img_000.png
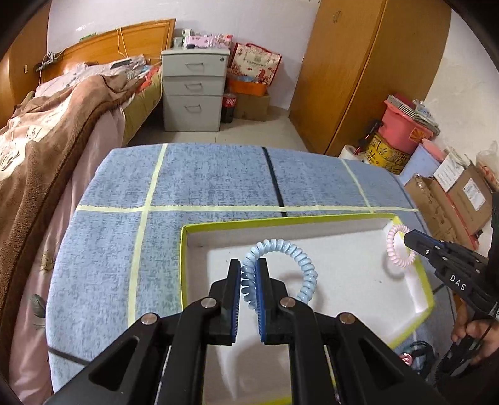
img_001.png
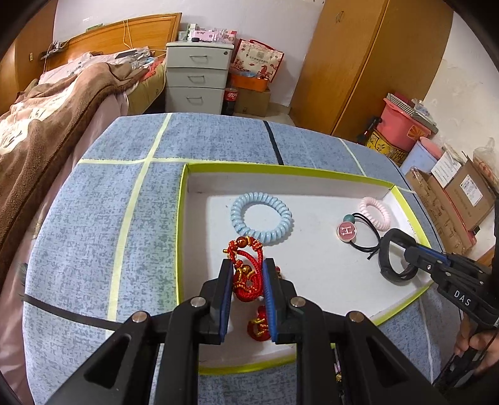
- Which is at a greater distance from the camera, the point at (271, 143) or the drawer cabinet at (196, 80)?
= drawer cabinet at (196, 80)
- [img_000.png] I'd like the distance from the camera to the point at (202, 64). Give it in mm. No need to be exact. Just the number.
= 877
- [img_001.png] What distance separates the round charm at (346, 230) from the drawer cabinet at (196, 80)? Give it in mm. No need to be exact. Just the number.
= 1203
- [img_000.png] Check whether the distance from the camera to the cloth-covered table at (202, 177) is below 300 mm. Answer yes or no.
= yes
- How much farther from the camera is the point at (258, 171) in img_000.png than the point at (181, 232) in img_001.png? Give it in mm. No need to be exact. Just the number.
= 140
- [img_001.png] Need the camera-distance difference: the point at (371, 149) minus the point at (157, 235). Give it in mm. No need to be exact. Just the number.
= 221
